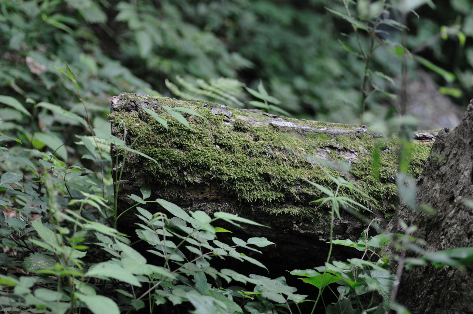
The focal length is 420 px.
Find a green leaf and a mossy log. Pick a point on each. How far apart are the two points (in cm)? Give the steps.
Green leaf: pixel (112, 273), depth ≈ 75.7 cm
Mossy log: pixel (257, 169), depth ≈ 122.6 cm
Offset across the image ≈ 33.6 cm
Depth offset = 122.6 - 75.7 = 46.9 cm
Distance = √(offset across the image² + depth offset²) = √(33.6² + 46.9²) = 57.7 cm
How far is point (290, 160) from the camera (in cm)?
126.9
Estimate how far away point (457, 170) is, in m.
1.017
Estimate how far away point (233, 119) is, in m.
1.331
